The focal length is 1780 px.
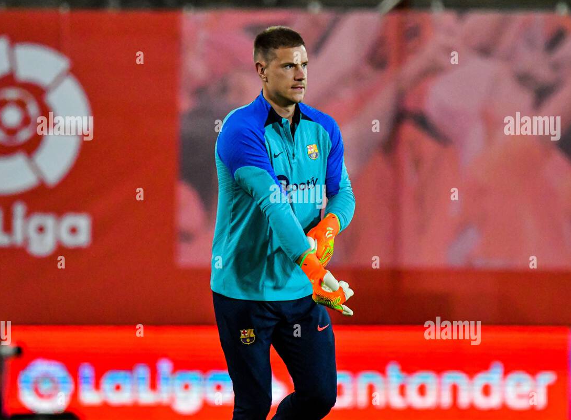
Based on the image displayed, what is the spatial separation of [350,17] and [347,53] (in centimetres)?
25

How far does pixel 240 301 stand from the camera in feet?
25.1

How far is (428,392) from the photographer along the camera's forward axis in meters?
11.4

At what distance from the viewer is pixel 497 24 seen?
39.2 feet

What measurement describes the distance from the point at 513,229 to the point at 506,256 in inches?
7.3

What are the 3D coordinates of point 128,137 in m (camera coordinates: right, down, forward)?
(-1.06, -0.49, 11.99)

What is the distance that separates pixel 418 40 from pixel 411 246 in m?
1.38

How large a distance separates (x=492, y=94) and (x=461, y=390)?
203cm

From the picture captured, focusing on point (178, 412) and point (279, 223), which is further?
point (178, 412)

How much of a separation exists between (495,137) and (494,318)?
1218mm

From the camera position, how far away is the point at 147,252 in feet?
39.2

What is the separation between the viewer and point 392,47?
12.0m

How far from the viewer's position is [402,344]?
1155 centimetres

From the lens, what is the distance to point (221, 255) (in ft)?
25.5

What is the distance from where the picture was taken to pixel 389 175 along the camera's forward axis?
11973mm

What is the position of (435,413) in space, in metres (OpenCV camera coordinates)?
(0.95, 1.29, 11.26)

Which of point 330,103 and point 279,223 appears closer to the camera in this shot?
point 279,223

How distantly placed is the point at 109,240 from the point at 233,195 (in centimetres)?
433

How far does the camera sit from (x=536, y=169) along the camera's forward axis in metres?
11.9

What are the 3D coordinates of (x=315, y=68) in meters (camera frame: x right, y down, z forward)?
(0.20, -0.94, 11.91)

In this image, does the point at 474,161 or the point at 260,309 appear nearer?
the point at 260,309
